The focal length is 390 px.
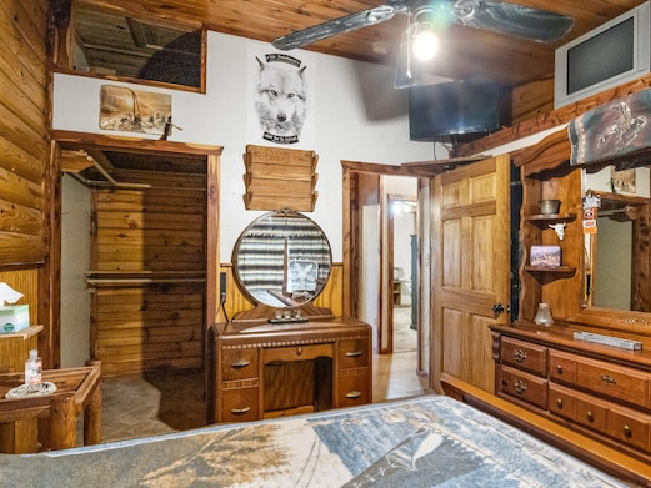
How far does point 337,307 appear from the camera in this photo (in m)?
3.26

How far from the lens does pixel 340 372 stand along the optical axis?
8.76ft

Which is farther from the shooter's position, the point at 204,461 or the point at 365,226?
the point at 365,226

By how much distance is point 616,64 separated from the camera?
8.02ft

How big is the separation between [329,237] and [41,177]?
6.51 ft

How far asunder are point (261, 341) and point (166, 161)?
2.53 metres

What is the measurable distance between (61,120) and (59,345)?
1.52m

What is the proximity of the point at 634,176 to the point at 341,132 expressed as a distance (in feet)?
6.67

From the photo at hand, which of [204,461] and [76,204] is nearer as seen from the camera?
[204,461]

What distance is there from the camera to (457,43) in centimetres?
300

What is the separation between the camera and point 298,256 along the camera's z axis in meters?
3.15

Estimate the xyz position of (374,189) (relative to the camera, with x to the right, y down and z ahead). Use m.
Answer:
(0.63, -0.71, 5.05)

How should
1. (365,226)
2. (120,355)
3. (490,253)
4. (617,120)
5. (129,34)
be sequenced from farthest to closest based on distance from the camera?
1. (365,226)
2. (120,355)
3. (129,34)
4. (490,253)
5. (617,120)

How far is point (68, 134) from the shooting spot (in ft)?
8.78

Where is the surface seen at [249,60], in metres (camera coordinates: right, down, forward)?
(-0.59, -1.42, 3.06)

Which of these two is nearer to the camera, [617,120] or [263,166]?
[617,120]

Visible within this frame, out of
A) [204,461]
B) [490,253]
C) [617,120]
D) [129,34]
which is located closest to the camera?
[204,461]

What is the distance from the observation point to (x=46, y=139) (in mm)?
2590

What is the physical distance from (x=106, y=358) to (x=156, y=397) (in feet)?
3.35

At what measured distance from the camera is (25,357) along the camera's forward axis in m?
2.32

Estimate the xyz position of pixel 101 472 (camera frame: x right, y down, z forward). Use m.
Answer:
(-0.61, 0.62, 1.07)

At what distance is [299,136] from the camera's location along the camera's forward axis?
317 centimetres

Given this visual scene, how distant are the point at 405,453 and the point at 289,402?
2.04 m
